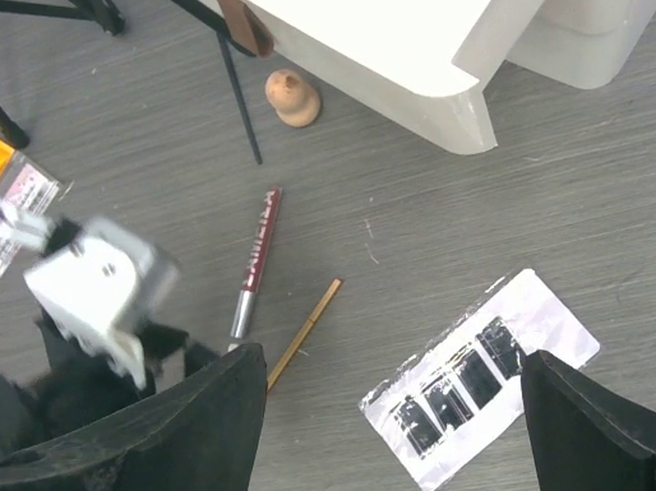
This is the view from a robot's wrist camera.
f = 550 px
Let's figure out how wide the small tan knob near <291, 93> is.
roughly 1.3 inches
Give me the longest visible dimension of the small tan knob near <291, 93>.
roughly 2.0 inches
Tell me the distance from the viewpoint to the red-and-silver pencil.
roughly 18.2 inches
